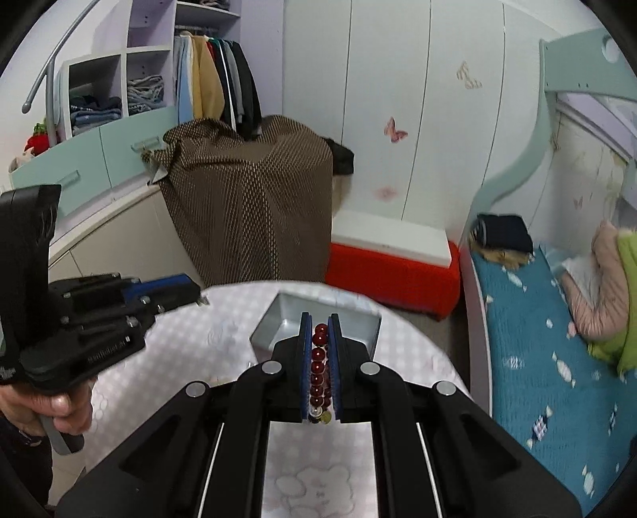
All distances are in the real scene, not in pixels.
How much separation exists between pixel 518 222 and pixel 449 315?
0.653m

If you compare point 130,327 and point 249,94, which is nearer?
point 130,327

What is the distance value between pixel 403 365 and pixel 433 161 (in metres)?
1.132

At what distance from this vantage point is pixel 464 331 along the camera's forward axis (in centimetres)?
115.2

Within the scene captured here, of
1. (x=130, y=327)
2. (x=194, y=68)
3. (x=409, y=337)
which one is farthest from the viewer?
(x=194, y=68)

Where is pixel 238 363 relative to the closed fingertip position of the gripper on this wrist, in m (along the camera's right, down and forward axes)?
(-0.114, 0.110, 0.183)

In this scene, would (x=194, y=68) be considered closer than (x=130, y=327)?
No

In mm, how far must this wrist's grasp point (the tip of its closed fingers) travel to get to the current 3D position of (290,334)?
241

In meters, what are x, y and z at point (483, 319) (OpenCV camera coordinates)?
(0.617, 0.224, 0.753)

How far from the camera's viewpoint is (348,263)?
1.205 meters

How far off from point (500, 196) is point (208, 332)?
1409 millimetres

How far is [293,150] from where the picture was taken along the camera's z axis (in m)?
0.779

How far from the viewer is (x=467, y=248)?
1.131m

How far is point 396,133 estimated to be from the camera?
109.1cm

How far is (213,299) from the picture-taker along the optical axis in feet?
1.338

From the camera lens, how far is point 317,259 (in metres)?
1.090

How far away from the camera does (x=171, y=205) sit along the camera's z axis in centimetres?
82.4

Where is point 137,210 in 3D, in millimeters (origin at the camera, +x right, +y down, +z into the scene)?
(-640, -175, 688)

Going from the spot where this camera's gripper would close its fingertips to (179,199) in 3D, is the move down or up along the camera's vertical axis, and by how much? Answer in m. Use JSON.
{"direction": "up", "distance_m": 0.262}

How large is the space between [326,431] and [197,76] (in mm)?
1206

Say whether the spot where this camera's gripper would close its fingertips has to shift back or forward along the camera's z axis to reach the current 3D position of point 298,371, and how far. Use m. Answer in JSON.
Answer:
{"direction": "back", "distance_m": 0.055}

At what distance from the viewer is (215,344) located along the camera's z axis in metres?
0.334

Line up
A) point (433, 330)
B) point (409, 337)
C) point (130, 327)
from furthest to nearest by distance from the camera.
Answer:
point (433, 330) → point (409, 337) → point (130, 327)

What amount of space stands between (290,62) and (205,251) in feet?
3.532

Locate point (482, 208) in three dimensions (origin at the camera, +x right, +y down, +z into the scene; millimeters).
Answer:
(886, -273, 1093)

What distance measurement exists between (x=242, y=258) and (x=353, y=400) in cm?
74.0

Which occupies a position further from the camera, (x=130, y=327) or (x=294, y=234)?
(x=294, y=234)
